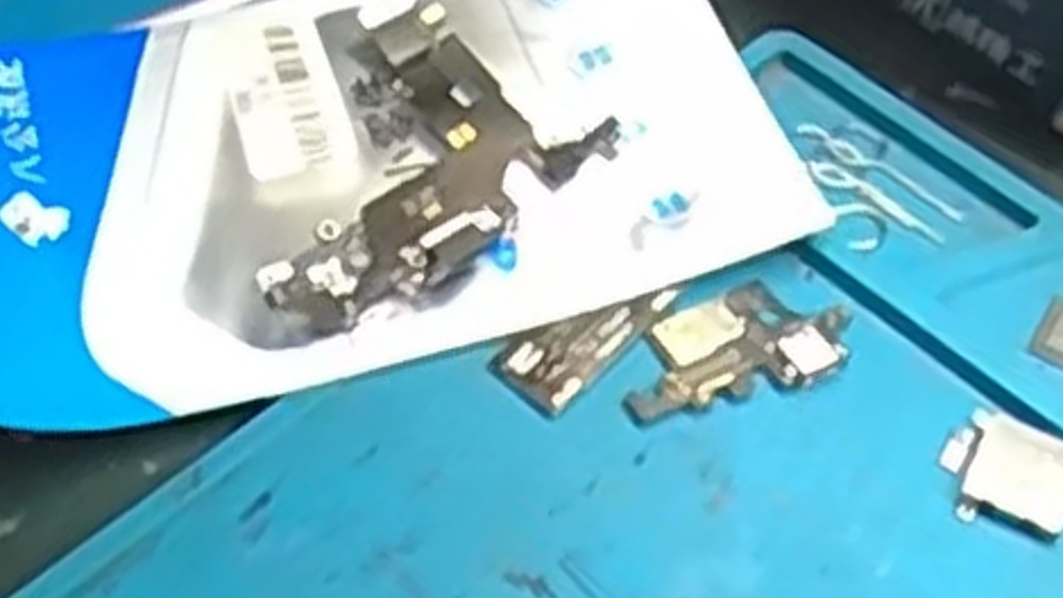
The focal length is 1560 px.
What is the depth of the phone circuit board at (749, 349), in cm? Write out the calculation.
Edges: (623, 404), (847, 349)
True size ≈ 4.0 cm
Apparent size = √((847 - 623)² + (404 - 349)²) = 231 px
Distance from the camera = focal length · true size / apparent size = 1560 · 4.0 / 231 = 27.0 cm
